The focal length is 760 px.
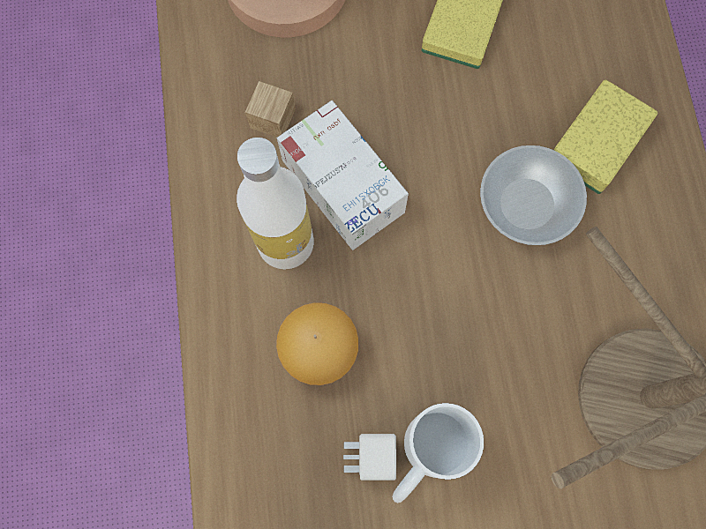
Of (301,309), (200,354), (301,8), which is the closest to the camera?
(301,309)

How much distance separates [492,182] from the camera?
79.8cm

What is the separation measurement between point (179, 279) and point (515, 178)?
14.67 inches

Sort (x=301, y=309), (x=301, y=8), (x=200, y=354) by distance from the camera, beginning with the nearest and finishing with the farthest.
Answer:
(x=301, y=309), (x=200, y=354), (x=301, y=8)

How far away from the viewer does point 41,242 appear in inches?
62.25

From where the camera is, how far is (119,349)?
4.994 feet

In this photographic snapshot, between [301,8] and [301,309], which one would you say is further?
[301,8]

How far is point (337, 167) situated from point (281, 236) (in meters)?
0.11

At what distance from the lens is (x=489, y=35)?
2.739 ft

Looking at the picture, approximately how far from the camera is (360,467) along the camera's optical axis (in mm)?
700

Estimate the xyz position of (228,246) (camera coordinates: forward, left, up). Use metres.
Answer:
(0.800, 0.132, 0.019)

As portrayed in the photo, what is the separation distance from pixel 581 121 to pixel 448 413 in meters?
0.34

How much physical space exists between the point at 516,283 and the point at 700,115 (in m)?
1.09

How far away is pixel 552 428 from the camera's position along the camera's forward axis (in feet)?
2.46

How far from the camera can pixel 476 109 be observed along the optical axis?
0.84 metres

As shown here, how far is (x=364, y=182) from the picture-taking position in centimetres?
75.1

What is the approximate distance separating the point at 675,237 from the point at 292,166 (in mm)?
411

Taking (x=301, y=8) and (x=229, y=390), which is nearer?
(x=229, y=390)

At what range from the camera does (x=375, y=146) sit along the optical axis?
0.83 metres

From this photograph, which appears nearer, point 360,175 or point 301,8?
point 360,175

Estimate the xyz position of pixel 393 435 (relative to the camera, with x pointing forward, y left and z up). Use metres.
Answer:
(0.709, -0.038, -0.160)

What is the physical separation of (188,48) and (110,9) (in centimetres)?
99.6

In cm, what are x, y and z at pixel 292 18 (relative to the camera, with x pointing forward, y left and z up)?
(83.0, 6.6, 27.1)
